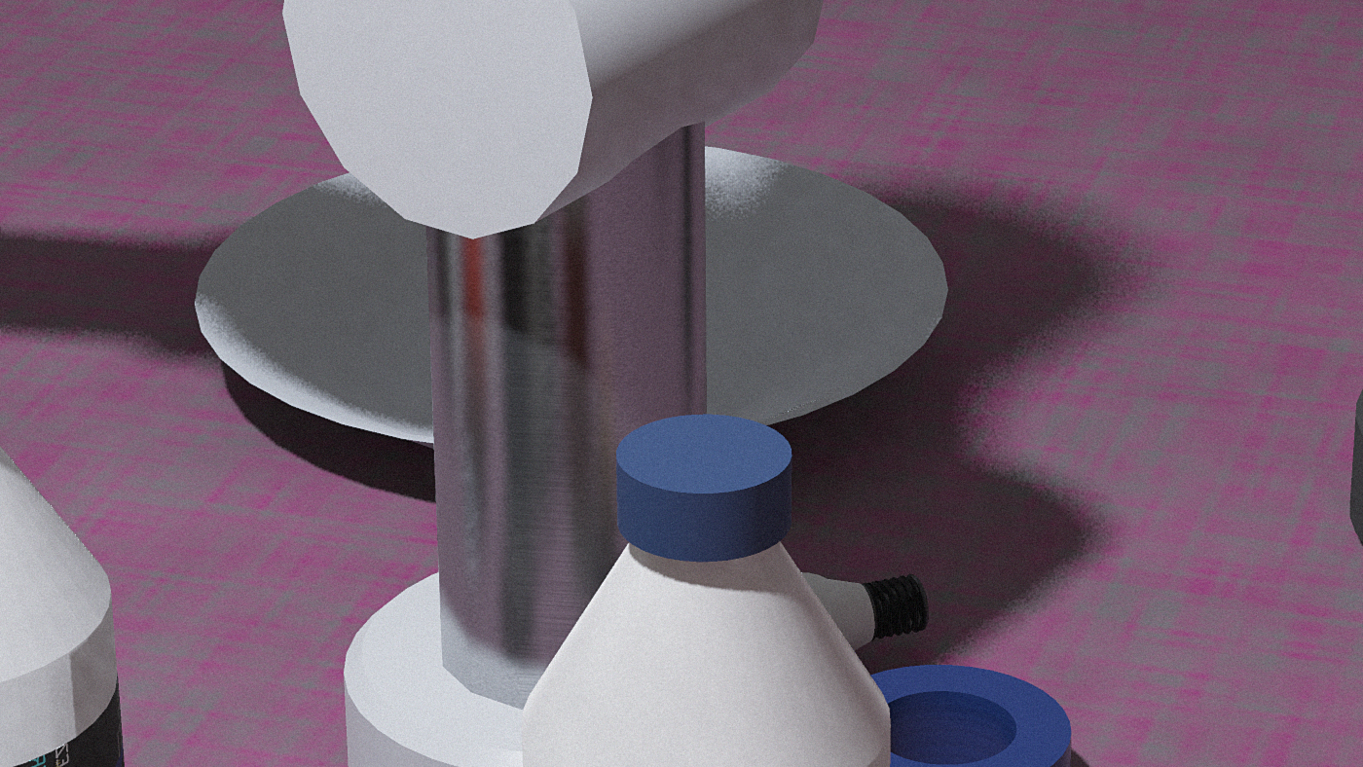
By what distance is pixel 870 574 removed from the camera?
107.4cm

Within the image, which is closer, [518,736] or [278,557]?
[518,736]

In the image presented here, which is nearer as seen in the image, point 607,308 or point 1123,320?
point 607,308

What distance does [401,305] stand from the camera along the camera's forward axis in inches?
47.52

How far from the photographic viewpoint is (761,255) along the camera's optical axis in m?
1.221

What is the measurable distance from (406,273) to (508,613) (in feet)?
0.960

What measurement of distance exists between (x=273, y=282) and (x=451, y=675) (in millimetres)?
254

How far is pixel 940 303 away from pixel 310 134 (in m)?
0.253

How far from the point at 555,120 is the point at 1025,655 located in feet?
0.770

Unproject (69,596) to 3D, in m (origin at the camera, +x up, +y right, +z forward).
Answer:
(-0.038, -0.110, 0.796)

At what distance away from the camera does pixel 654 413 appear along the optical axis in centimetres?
92.3

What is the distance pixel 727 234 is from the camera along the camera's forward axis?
48.44 inches

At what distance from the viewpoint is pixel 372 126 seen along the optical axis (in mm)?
892

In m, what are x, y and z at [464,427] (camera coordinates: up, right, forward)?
(-0.009, -0.045, 0.926)

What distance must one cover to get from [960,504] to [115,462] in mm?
217

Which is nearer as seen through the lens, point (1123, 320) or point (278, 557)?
point (278, 557)

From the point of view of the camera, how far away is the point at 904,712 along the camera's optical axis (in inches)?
38.77

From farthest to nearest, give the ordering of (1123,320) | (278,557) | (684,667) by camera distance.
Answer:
(1123,320), (278,557), (684,667)

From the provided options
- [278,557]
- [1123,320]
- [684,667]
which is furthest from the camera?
[1123,320]

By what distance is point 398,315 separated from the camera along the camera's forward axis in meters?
1.201

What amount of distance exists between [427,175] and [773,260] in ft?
1.110

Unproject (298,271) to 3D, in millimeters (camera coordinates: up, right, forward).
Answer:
(31, -104, 1201)

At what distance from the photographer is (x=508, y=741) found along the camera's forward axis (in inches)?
36.83
